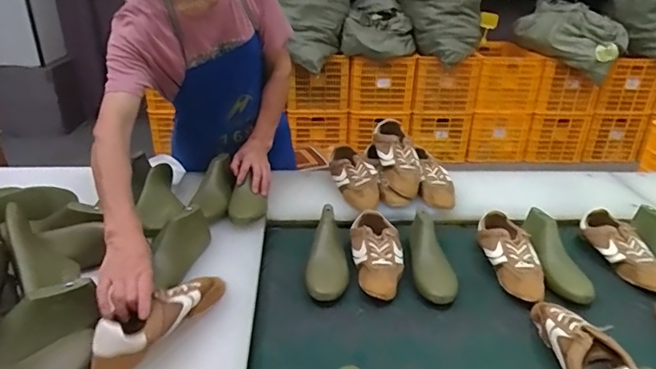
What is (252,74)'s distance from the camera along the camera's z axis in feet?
4.081

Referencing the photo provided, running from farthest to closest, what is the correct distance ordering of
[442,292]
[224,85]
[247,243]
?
[224,85]
[247,243]
[442,292]

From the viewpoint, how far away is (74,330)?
2.521 ft

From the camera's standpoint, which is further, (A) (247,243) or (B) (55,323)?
(A) (247,243)

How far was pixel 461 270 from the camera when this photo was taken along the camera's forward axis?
109.9cm

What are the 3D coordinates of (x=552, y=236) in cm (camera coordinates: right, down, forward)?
(49.2, 11.5, 107.0)

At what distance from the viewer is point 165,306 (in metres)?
0.760

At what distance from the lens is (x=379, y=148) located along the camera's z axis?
1358 mm

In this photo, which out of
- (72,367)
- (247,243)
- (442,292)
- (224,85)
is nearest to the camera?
(72,367)

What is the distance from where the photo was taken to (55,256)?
90.4 centimetres

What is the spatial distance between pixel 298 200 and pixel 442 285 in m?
0.419

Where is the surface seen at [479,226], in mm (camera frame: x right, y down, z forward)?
(362, 101, 1164)

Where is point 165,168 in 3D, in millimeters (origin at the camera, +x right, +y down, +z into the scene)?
(-425, -42, 1273)

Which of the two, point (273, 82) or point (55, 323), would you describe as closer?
point (55, 323)

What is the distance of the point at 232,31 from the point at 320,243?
0.553 m

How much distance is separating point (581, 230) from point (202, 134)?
3.218 feet

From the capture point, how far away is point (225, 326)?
0.825 m

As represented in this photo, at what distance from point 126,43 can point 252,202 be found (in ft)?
1.455

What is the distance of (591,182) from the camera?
56.51 inches

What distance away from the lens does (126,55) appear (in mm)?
1045

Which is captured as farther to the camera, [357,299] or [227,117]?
[227,117]

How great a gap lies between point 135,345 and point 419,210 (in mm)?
685

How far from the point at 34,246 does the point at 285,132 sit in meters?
0.810
